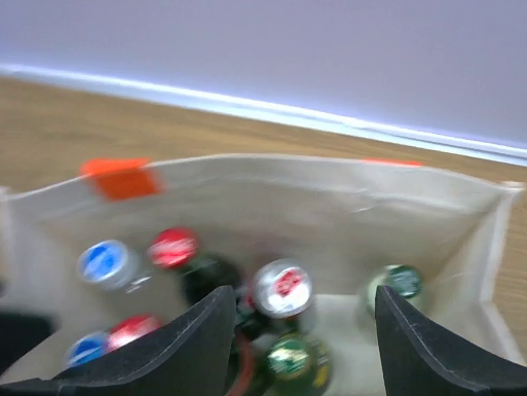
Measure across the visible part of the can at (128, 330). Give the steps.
Physical size ≈ 2.4 cm
Edge pixels: (108, 340), (155, 317)
Apparent size = √((155 - 108)² + (340 - 317)²) = 52 px
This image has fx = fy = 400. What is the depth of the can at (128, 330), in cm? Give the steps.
Depth = focal length × physical size / apparent size = 400 × 2.4 / 52 = 18.5 cm
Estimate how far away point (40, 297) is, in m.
0.259
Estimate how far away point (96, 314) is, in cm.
30.5
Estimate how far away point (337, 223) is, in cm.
31.8
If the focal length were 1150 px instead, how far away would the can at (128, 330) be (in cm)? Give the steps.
Depth = focal length × physical size / apparent size = 1150 × 2.4 / 52 = 53.1 cm
